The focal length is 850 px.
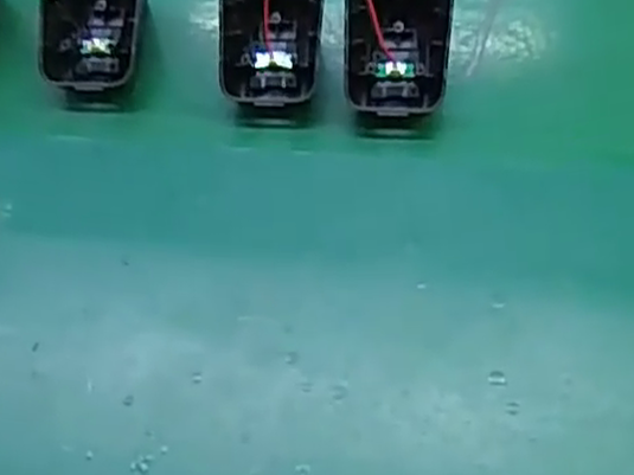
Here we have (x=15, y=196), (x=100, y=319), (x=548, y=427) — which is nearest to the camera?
(x=548, y=427)

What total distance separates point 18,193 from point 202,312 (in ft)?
0.337

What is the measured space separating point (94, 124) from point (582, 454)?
0.829 ft

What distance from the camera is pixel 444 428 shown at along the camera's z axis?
0.297 metres

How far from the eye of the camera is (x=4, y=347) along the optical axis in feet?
1.058

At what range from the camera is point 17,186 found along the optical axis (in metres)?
0.365

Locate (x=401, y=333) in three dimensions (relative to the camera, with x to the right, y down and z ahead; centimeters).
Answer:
(3.1, 3.6, 31.5)

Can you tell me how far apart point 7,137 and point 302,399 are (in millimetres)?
188

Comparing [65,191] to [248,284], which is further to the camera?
[65,191]

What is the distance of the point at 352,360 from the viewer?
311 mm

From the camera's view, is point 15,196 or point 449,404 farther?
point 15,196

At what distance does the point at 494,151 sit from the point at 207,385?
15.6 cm

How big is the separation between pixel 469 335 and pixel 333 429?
0.061 metres

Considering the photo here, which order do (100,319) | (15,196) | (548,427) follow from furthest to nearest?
(15,196) > (100,319) > (548,427)

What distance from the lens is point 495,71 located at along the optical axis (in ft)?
1.265

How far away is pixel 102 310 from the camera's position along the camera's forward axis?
328 mm

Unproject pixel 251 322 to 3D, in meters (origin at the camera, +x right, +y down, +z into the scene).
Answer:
(-0.025, 0.033, 0.322)

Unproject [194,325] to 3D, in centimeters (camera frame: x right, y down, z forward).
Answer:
(-4.6, 3.3, 32.2)

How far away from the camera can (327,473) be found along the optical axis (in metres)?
0.292

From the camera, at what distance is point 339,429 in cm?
30.0

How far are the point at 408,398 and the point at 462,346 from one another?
0.093ft

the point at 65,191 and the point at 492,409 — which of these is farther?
the point at 65,191

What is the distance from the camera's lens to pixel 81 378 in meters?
0.315
